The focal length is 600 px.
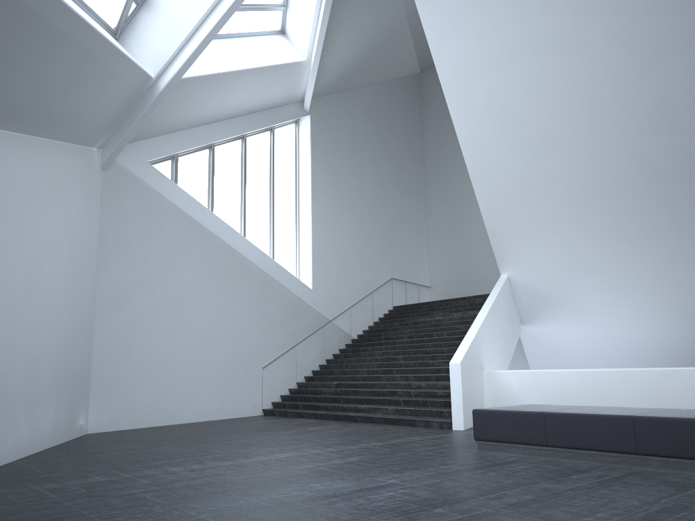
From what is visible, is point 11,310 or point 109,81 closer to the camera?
point 11,310

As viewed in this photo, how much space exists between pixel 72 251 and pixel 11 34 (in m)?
5.17

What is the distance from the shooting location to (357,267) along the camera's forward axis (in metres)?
21.4

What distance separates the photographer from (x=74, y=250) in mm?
11201

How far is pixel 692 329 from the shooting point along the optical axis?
14001 millimetres

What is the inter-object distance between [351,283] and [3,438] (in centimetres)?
1390

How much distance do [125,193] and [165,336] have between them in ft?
11.1

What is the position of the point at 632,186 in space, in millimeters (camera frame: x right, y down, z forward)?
(5677, -1482, 12001)

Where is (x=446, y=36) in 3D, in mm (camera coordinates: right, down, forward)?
(1993, -4497, 12067)

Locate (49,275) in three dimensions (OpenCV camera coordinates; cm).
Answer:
(-486, 24, 980)

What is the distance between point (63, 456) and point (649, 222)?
11574 millimetres

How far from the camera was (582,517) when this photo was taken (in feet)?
15.2

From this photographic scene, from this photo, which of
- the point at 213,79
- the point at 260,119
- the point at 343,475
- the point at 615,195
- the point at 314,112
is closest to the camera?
the point at 343,475

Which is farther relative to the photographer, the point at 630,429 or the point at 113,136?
the point at 113,136

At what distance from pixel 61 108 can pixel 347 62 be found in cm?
1187

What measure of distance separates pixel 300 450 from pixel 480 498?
161 inches

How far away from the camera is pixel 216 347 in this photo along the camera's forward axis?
15338mm

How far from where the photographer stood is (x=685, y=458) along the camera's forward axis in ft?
21.4

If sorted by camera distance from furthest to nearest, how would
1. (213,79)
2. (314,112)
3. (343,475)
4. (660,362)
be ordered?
(314,112)
(660,362)
(213,79)
(343,475)

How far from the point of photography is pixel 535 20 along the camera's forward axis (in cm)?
1061

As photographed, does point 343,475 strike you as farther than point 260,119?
No

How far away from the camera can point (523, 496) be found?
5409mm

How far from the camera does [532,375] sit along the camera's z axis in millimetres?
12261
